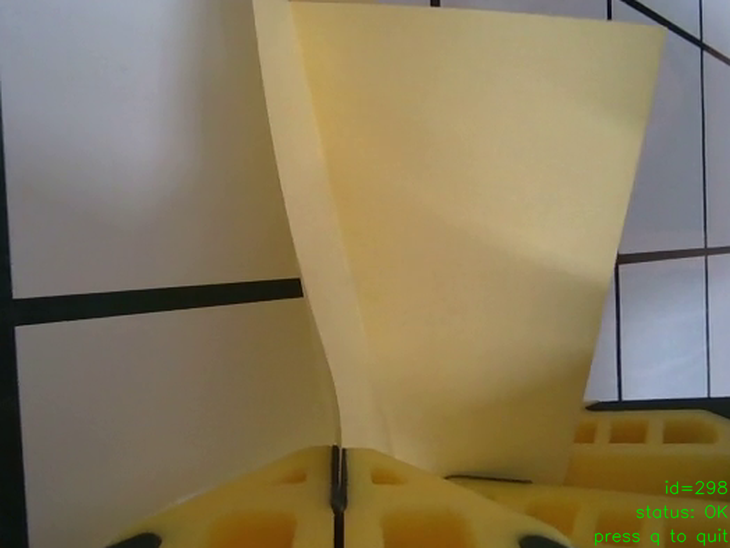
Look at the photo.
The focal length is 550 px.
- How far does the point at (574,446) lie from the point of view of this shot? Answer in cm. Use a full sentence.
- From the viewpoint of this photo, the point at (574,446) is 13 cm away.
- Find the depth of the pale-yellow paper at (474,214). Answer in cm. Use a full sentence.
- Measured from the camera, the pale-yellow paper at (474,214) is 12 cm away.
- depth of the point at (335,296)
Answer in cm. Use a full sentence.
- Measured from the camera, the point at (335,296) is 12 cm away.
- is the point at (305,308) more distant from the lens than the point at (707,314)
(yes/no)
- no
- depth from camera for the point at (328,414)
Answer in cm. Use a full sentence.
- The point at (328,414) is at a depth of 11 cm.
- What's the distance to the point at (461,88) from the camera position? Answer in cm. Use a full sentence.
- Looking through the camera, the point at (461,88) is about 11 cm away.
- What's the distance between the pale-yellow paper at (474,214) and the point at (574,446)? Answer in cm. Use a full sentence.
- The distance from the pale-yellow paper at (474,214) to the point at (574,446) is 6 cm.
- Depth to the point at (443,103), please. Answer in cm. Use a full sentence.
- The point at (443,103) lies at roughly 11 cm from the camera.
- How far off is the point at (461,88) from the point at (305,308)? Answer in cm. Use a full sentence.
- A string stretched from the point at (305,308) to the point at (461,88) would measure 5 cm.
